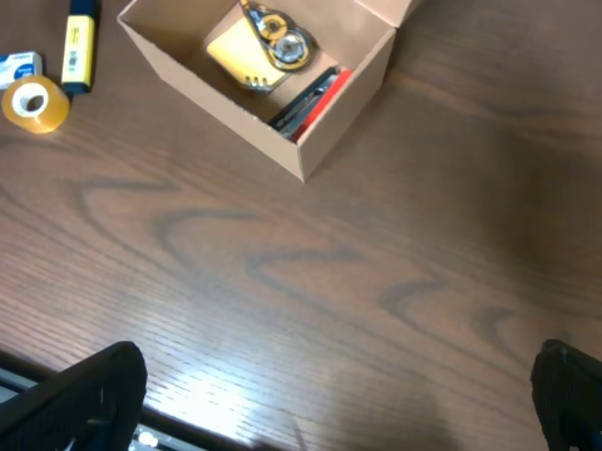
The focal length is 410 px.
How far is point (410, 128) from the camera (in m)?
0.43
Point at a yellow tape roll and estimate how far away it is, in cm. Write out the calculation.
Pixel: (33, 100)
Opposite edges: (16, 124), (56, 84)
Size in pixels = √((56 - 16)² + (124 - 84)²) = 57 px
Real size ≈ 5.5 cm
Depth = focal length × real size / size in pixels = 410 × 5.5 / 57 = 39.6 cm
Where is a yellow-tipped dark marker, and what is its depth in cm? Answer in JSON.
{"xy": [80, 30], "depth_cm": 41.8}
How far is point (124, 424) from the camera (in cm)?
8.9
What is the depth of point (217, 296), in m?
0.39
